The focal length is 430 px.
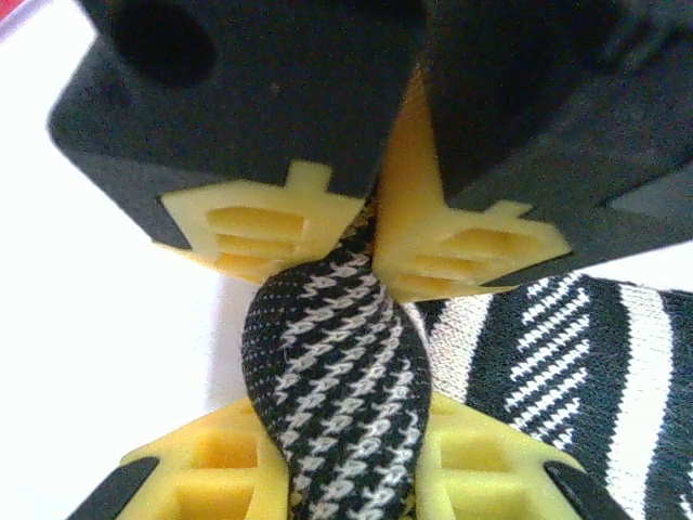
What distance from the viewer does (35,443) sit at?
8.8 cm

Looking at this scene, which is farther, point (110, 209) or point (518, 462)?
point (110, 209)

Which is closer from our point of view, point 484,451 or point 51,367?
point 484,451

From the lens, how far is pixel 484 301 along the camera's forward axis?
0.382 ft

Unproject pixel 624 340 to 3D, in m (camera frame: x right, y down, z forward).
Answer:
(0.080, 0.023, 0.120)

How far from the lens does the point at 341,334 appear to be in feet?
0.200

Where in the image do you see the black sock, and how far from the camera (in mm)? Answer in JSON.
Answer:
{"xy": [335, 375], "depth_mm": 58}

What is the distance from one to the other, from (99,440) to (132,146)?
0.276 ft

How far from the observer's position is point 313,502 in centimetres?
5.5

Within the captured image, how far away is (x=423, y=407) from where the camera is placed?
62 millimetres

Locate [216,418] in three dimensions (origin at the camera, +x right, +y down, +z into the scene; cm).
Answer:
(-2.2, 2.8, 7.4)

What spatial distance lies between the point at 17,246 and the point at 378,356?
9.2 centimetres

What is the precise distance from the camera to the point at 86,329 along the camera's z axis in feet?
0.317

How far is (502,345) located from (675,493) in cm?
5.6

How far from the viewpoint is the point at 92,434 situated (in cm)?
9.0

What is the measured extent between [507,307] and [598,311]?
0.095 ft

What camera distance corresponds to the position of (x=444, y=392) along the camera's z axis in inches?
4.30

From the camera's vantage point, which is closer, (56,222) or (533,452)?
(533,452)
